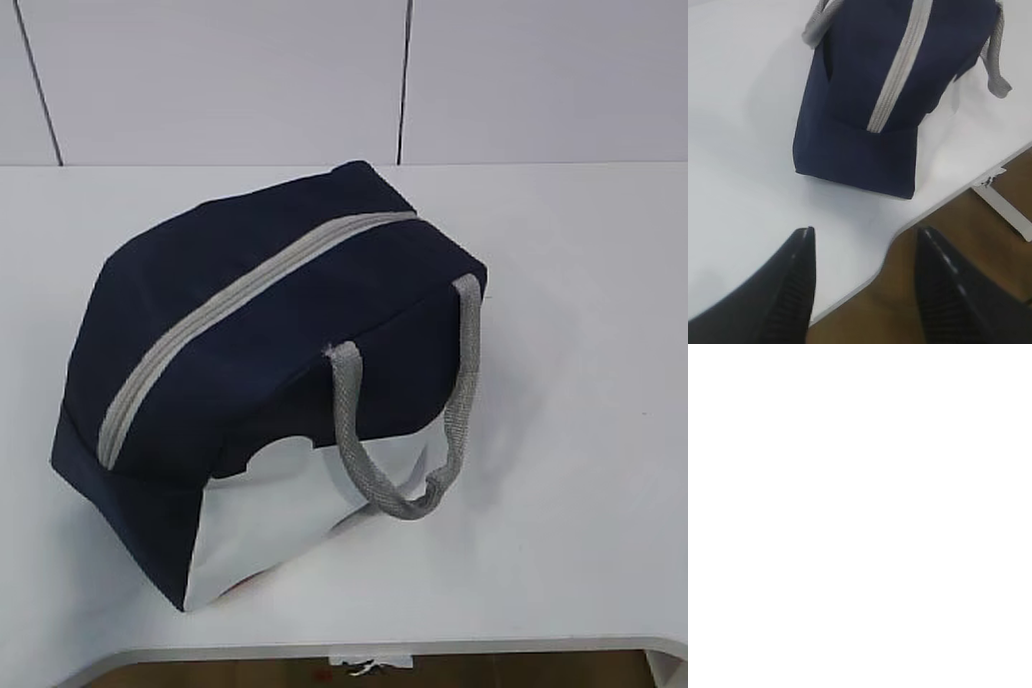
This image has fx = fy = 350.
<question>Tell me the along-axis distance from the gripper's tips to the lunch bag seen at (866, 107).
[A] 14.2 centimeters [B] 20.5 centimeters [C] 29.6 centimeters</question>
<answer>[B] 20.5 centimeters</answer>
